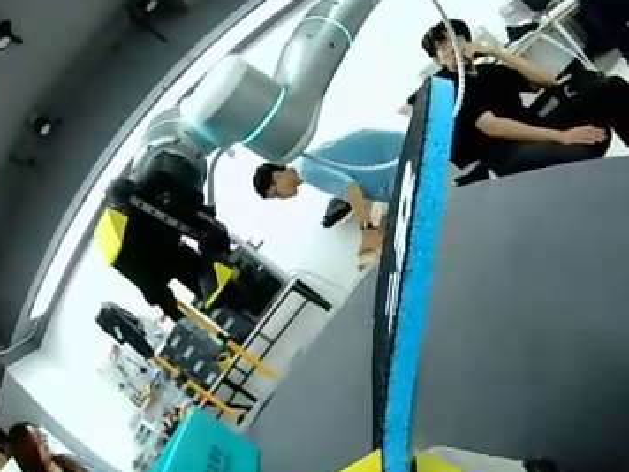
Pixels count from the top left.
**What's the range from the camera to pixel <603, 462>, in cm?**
Approx. 12.8 cm

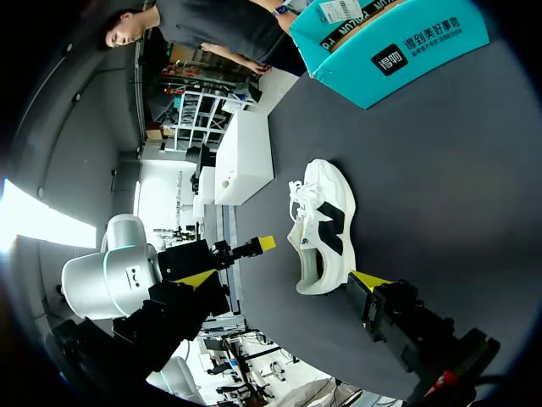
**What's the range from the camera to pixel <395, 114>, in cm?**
Approx. 25.5 cm

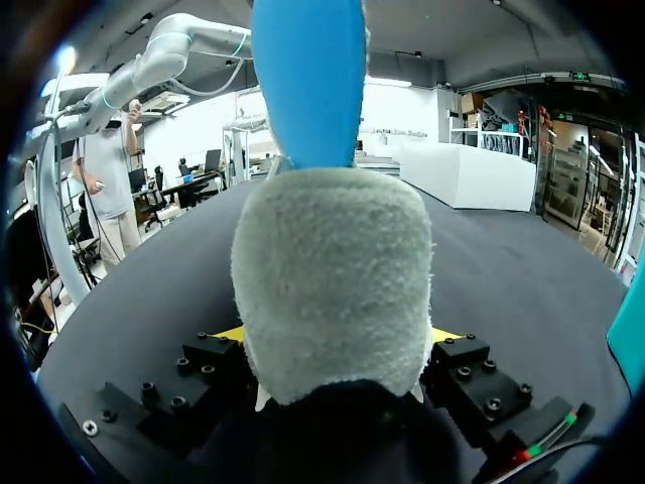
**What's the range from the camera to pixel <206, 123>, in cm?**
Approx. 369.4 cm

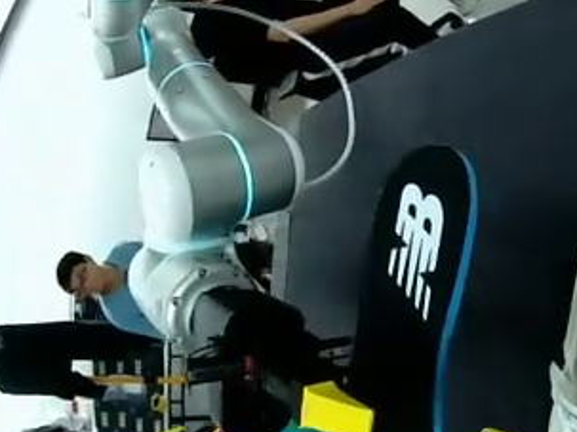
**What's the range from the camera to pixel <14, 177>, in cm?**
Approx. 257.0 cm

